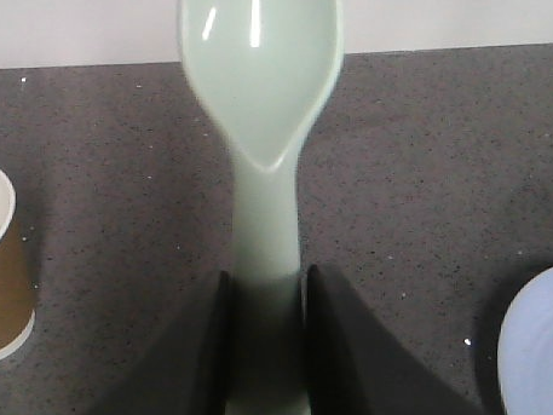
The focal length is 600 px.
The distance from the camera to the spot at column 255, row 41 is 12.6 cm.
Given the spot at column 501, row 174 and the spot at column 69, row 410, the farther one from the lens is the spot at column 501, row 174.
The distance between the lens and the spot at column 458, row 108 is 59.7 cm.
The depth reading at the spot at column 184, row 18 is 12.4 cm.
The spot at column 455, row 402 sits 7.6 cm from the camera.
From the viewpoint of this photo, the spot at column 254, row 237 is 11.4 cm away.
